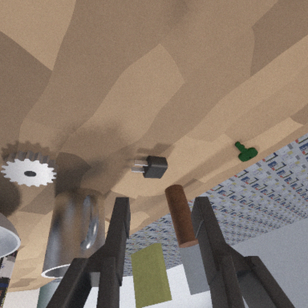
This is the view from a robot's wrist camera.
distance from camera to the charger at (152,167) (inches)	8
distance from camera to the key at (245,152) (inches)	10
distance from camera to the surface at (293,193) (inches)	89
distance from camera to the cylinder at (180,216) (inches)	10
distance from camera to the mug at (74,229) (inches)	8
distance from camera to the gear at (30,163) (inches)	7
